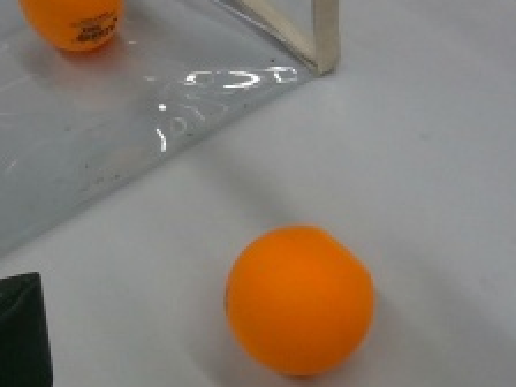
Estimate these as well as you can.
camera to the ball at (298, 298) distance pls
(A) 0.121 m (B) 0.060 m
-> (A)
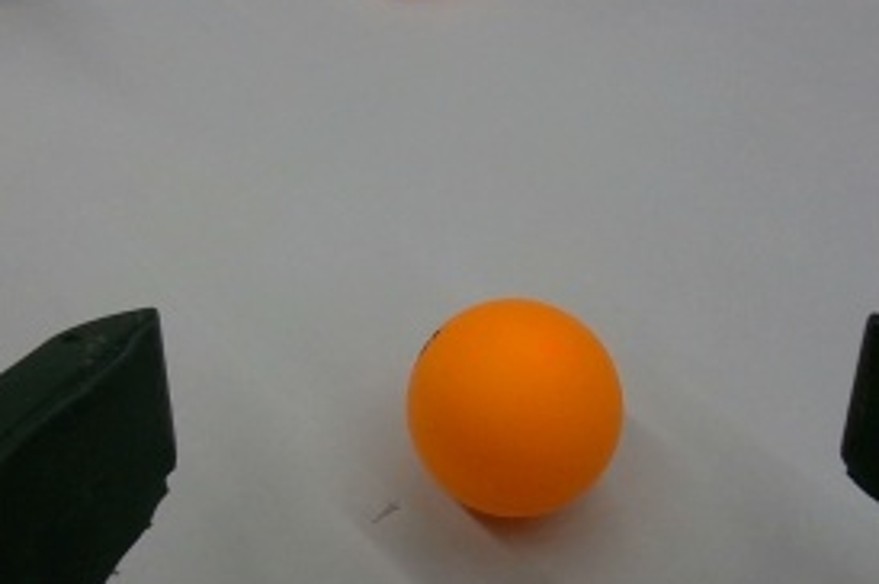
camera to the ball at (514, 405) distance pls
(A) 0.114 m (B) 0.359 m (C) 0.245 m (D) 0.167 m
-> (A)
